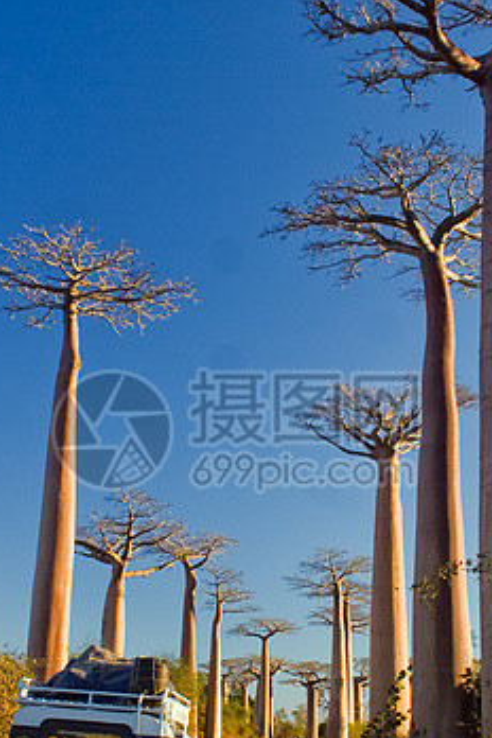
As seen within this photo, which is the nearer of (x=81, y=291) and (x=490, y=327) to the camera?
(x=490, y=327)

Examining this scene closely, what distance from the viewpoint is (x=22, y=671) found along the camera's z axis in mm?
13339

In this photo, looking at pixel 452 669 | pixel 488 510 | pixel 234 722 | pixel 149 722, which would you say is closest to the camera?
pixel 149 722

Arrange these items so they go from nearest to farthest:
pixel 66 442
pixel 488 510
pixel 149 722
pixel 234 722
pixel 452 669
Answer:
pixel 149 722 < pixel 488 510 < pixel 452 669 < pixel 66 442 < pixel 234 722

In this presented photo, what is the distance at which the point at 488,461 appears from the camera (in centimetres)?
944

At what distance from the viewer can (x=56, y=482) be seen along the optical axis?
50.9ft

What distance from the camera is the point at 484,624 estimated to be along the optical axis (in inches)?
352

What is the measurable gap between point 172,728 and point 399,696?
11.6 meters

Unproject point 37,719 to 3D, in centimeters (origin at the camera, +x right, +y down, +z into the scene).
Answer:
(-155, 261, 670)

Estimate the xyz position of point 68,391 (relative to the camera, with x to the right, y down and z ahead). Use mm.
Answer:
(-3198, 416, 16712)

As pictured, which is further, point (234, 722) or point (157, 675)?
point (234, 722)

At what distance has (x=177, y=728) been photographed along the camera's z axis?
765 cm

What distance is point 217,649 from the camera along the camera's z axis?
39293mm

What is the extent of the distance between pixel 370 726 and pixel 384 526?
5.59m

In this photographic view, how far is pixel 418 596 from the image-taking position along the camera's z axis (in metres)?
13.1

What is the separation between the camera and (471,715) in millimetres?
11809

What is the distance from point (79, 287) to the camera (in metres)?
17.9

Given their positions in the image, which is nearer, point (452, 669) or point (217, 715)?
point (452, 669)

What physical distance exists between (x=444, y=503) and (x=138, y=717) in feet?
24.6

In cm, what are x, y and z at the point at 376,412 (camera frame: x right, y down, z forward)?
(300, 102, 2129)

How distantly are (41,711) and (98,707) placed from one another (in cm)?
42

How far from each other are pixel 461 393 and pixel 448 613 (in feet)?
26.7

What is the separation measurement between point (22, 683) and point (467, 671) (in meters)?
7.36
